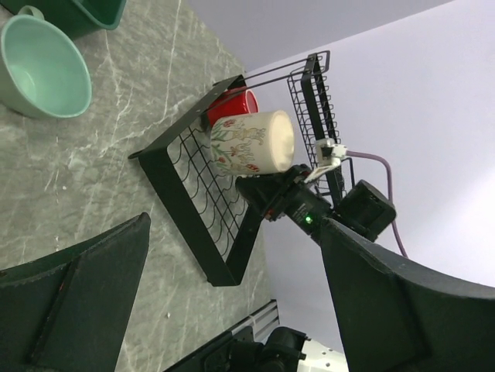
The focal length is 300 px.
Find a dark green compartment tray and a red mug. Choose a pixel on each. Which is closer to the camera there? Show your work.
Dark green compartment tray: pixel (83, 17), depth ≈ 31.2 cm
Red mug: pixel (243, 102), depth ≈ 59.2 cm
Comparison: 31.2 < 59.2
Answer: dark green compartment tray
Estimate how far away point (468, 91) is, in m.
0.722
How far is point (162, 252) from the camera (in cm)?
47.4
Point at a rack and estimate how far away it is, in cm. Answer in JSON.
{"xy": [217, 224], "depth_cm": 60.3}
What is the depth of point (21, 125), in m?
0.311
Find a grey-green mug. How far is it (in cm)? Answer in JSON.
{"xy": [45, 80], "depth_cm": 32.5}
